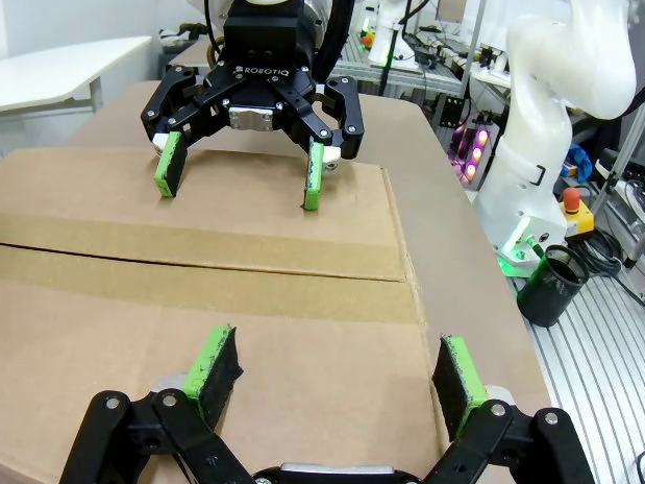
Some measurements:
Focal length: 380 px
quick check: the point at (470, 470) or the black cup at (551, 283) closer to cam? The point at (470, 470)
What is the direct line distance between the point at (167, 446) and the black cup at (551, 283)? 528 mm
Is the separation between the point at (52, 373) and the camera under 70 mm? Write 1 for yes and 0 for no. 0
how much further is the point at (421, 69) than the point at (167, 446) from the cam 1332 mm
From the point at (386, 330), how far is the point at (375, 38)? 1541 mm
